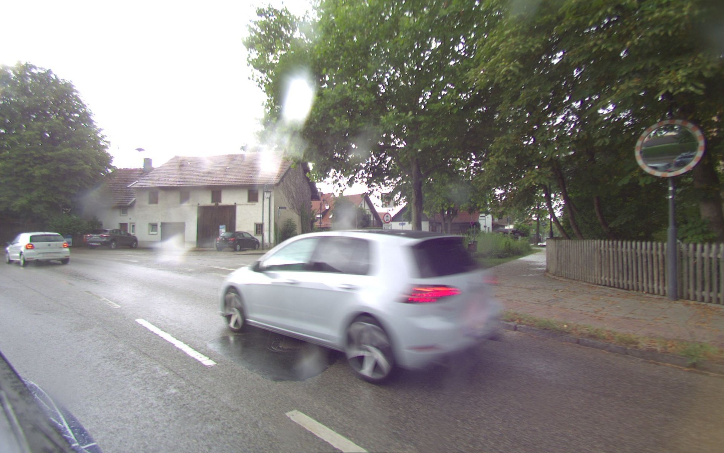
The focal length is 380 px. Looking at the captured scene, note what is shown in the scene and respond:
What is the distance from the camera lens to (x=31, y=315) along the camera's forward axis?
21.8ft

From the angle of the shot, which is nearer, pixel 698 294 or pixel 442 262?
pixel 442 262

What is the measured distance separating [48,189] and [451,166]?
101 feet

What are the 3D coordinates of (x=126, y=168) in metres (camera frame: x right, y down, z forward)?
(-26.79, -6.43, 43.91)

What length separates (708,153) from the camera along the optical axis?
626 cm

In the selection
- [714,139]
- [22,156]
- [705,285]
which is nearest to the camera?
[714,139]

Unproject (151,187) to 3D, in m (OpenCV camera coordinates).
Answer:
(-17.92, -3.24, 32.88)

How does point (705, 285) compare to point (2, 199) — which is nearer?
point (705, 285)

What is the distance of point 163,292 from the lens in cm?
904

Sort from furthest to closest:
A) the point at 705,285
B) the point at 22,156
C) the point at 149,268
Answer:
the point at 22,156 → the point at 149,268 → the point at 705,285

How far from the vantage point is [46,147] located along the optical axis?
2955cm

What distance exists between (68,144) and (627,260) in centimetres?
3688

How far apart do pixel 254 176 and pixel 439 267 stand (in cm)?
3111

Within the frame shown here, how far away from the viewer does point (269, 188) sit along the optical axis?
1237 inches

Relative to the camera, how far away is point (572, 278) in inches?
130

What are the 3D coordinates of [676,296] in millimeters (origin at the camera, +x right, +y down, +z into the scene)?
(5631, 1222, 6622)

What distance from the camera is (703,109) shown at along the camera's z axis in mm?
6228

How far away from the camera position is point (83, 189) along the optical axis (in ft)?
103

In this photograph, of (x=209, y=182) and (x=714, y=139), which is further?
(x=209, y=182)

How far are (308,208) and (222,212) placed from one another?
1013 centimetres

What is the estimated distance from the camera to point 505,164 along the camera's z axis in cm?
849

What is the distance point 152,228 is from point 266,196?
1136 centimetres

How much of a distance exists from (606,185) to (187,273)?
13.2m
